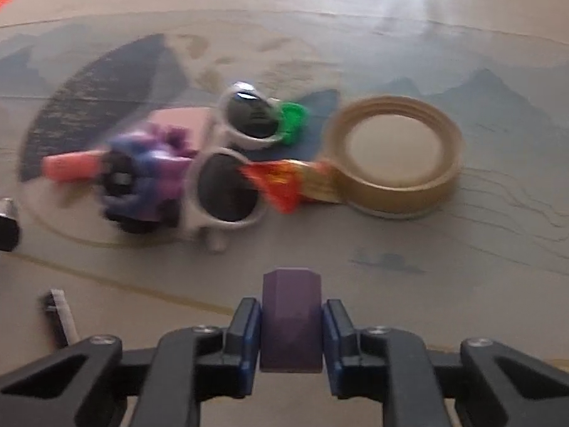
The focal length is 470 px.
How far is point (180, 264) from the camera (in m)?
0.238
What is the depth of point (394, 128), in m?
0.262
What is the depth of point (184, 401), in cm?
6.7
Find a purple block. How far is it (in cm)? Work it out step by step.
Pixel: (290, 300)
Edge pixels: (291, 268), (291, 371)
Span in the image = 371 - 268 = 103 px
Real span ≈ 2.9 cm
Depth = focal length * real span / span in the image = 470 * 2.9 / 103 = 13.2 cm
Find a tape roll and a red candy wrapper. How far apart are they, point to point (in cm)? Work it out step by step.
Tape roll: pixel (395, 153), depth ≈ 25.0 cm
Red candy wrapper: pixel (287, 184), depth ≈ 23.9 cm
Offset in the image plane ≈ 6.1 cm
Depth offset = 25.0 - 23.9 = 1.1 cm
Straight-line distance = sqrt(offset in the image plane^2 + depth offset^2) = sqrt(6.1^2 + 1.1^2) = 6.2 cm
